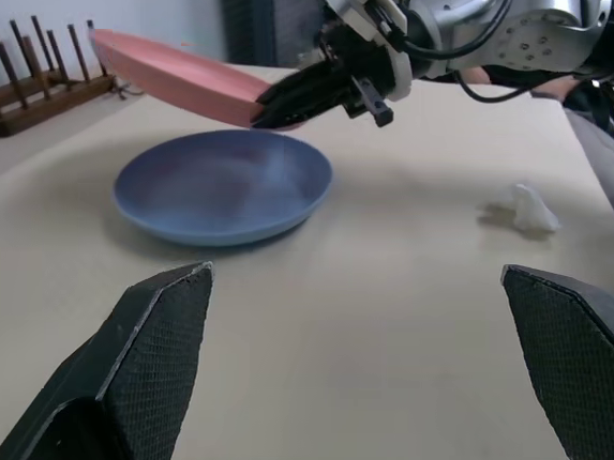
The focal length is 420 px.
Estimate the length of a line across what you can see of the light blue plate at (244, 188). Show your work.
True size ≈ 17.9 cm
Opposite edges: (115, 188), (328, 188)
Size in the image = 328 − 115 = 213 px
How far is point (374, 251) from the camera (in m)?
0.32
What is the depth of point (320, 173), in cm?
38.5
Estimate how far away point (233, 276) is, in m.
0.30
